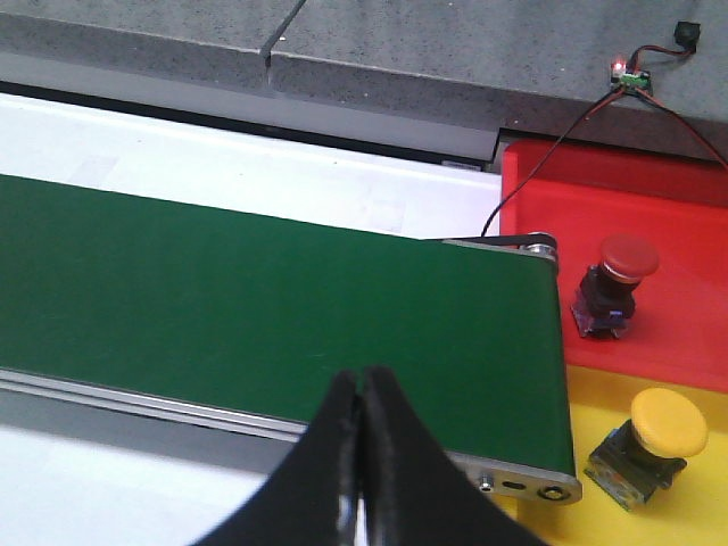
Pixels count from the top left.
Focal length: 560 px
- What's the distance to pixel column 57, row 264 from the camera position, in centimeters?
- 35.6 cm
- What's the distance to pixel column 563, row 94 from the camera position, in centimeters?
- 48.0 cm
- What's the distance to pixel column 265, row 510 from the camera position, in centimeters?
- 6.7 cm
